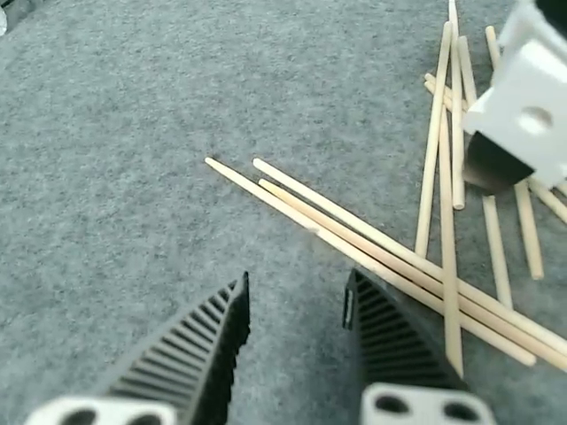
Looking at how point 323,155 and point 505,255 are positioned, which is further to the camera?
point 323,155

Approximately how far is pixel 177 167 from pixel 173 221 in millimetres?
39

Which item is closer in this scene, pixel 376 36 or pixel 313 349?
pixel 313 349

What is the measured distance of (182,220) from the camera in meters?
0.228

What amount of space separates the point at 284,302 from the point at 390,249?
0.194 feet

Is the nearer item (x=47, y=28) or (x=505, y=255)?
(x=505, y=255)

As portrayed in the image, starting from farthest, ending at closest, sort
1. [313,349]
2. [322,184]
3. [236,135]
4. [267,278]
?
[236,135]
[322,184]
[267,278]
[313,349]

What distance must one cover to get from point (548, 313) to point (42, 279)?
253 mm

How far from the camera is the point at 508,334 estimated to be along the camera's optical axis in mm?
172

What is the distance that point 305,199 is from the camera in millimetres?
223

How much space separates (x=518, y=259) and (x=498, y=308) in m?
0.030

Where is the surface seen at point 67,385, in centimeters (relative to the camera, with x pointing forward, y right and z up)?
(18.8, -10.0, -8.1)

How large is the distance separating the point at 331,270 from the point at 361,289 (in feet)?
0.270

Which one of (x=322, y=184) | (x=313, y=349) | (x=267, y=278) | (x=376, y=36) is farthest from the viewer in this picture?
(x=376, y=36)

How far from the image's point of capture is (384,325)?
4.00 inches

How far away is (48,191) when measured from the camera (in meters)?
0.253

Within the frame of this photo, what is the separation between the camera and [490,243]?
0.649 ft

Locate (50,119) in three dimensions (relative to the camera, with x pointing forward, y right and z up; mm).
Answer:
(288, -166, 67)

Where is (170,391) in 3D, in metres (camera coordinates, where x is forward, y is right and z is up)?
(0.081, -0.022, -0.036)

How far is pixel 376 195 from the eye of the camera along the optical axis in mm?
220

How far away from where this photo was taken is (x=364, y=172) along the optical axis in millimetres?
229

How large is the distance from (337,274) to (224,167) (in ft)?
0.312

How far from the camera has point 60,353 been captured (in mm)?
196
